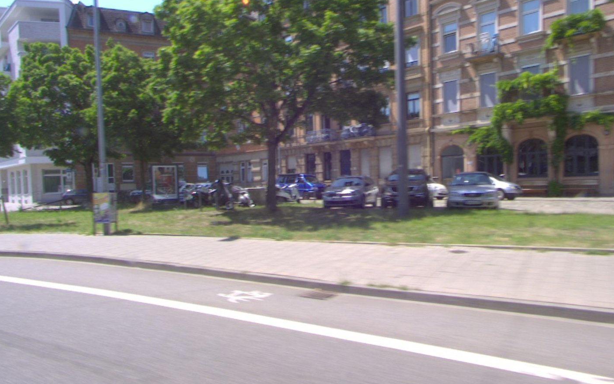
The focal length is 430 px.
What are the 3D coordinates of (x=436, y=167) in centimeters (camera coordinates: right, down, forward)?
(888, -160, 2859)

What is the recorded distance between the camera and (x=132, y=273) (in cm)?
847

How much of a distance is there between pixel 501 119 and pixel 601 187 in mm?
6335

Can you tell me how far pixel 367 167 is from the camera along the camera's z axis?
33150mm

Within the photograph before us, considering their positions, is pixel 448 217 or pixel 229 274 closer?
pixel 229 274

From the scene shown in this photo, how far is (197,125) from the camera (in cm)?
1823

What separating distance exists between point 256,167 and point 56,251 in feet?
106

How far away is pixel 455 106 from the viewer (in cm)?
2748

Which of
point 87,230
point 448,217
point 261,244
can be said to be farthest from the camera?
point 87,230

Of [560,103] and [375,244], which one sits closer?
[375,244]

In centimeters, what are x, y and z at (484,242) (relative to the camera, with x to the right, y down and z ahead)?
(368, 100, 852)

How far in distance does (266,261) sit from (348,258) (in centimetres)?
162

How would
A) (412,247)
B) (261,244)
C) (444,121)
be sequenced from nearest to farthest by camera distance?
(412,247)
(261,244)
(444,121)

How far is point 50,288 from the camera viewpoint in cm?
742

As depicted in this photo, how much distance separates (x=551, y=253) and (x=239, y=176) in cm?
3922

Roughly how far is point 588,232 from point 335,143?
27091 millimetres

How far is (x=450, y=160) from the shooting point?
2983 cm

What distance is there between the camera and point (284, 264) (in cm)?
811

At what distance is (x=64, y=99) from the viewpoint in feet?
91.6

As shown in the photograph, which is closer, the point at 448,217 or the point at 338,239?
the point at 338,239

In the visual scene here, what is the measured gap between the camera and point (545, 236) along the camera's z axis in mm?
8511

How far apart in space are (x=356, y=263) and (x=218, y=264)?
2662 millimetres

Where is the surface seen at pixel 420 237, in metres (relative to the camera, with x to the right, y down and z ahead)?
(2.54, 0.97, 9.35)
